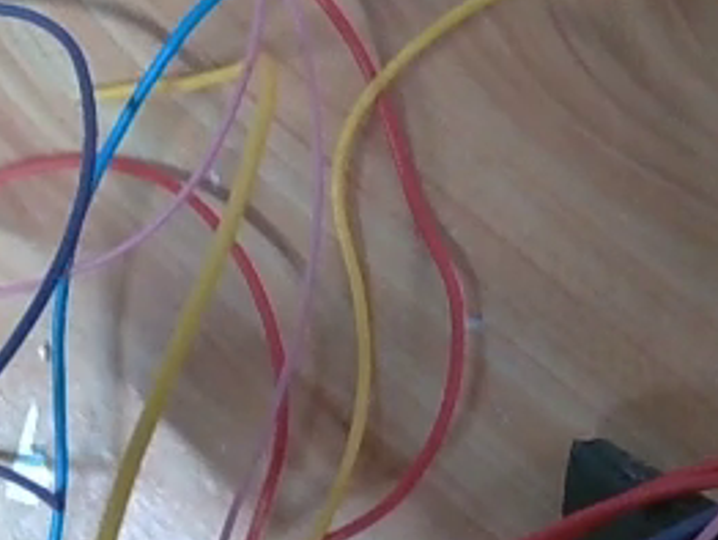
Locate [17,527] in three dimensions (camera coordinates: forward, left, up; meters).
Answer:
(0.179, 0.059, -0.045)

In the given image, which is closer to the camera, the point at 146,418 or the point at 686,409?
the point at 686,409

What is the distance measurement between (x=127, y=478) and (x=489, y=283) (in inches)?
2.66

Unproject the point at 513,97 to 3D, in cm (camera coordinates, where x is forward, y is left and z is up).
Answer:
(15.5, -2.2, 2.4)

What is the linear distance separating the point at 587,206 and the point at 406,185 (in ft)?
0.086

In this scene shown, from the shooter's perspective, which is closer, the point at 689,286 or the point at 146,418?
the point at 689,286

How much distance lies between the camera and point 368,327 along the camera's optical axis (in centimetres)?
16.2

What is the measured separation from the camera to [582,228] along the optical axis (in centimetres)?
15.4

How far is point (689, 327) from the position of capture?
151 millimetres

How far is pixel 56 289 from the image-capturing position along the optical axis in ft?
0.574

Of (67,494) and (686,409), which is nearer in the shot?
(686,409)

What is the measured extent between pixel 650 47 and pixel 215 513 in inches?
3.77

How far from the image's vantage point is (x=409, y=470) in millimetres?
161

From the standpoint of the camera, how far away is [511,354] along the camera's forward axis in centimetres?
15.7

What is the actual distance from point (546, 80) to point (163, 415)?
0.079m

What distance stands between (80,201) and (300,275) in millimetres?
39

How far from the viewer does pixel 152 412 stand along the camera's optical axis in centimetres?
17.1

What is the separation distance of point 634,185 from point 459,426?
43mm

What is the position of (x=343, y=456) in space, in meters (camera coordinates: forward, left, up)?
(0.164, 0.002, -0.029)

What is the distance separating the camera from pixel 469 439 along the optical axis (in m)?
0.159

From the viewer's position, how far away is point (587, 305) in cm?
15.4
